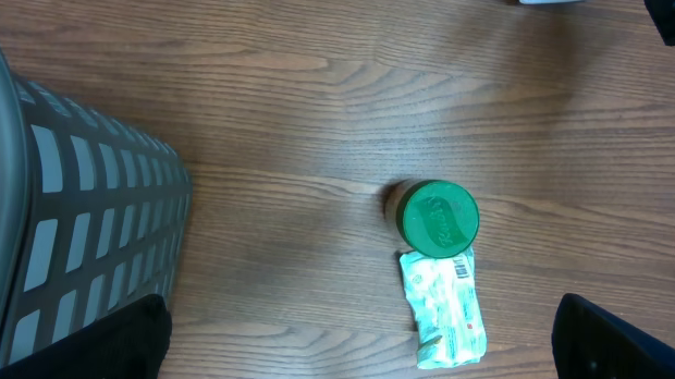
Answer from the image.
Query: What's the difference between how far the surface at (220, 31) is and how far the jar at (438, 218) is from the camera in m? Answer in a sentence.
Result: Behind the jar at (438, 218), at a greater camera distance, sits the surface at (220, 31), by 0.068 m.
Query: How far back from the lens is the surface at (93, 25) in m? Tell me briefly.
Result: The depth at the surface at (93, 25) is 0.354 m.
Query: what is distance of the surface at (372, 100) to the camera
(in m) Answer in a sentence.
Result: From the viewpoint of this photo, the surface at (372, 100) is 0.369 m away.
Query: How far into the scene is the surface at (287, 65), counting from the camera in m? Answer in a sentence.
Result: Relative to the camera, the surface at (287, 65) sits at a depth of 0.364 m.
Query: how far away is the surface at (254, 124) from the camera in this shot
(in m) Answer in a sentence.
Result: The surface at (254, 124) has a depth from the camera of 0.365 m.
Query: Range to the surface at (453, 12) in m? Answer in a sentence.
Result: Along the camera's viewing axis, the surface at (453, 12) is 0.369 m out.
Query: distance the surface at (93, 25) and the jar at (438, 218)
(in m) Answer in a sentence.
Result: The segment joining the surface at (93, 25) and the jar at (438, 218) has a length of 0.383 m.
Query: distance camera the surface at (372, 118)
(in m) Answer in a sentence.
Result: The estimated depth of the surface at (372, 118) from the camera is 0.370 m.
